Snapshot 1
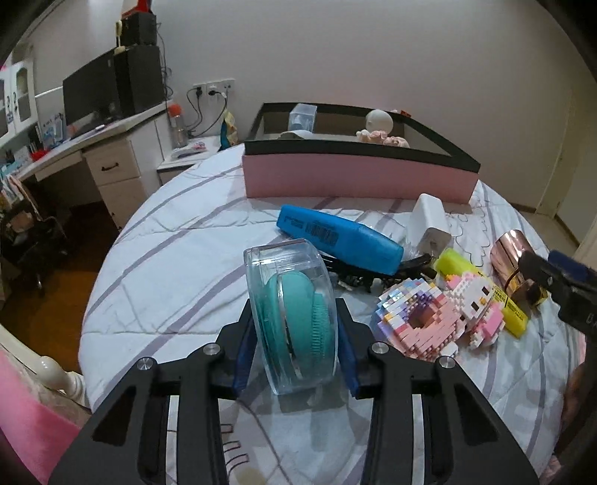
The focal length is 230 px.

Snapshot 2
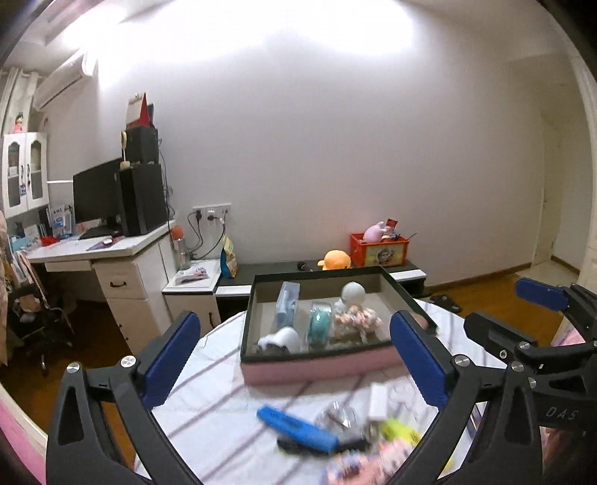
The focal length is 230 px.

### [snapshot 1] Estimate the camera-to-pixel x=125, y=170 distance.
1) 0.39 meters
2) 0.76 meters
2

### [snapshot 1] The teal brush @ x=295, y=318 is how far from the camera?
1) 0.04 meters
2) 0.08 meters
2

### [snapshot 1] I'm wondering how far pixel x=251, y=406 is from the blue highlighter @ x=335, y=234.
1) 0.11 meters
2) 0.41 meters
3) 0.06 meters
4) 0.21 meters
1

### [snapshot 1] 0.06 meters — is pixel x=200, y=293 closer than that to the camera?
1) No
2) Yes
1

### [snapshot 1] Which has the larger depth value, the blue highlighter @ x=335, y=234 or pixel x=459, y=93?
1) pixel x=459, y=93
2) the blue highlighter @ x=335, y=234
1

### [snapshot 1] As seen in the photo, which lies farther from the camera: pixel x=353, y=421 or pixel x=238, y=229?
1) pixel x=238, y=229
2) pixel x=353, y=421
1

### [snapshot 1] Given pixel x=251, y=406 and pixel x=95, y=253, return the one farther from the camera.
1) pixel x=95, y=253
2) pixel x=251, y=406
1

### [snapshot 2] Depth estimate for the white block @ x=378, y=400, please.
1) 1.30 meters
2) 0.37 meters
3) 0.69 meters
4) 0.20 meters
4

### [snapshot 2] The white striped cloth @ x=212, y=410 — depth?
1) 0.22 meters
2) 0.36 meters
1

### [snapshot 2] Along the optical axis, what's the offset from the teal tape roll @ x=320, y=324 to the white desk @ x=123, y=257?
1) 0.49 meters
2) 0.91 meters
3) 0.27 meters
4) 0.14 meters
1

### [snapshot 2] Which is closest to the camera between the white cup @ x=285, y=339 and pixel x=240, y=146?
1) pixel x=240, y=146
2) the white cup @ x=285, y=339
2

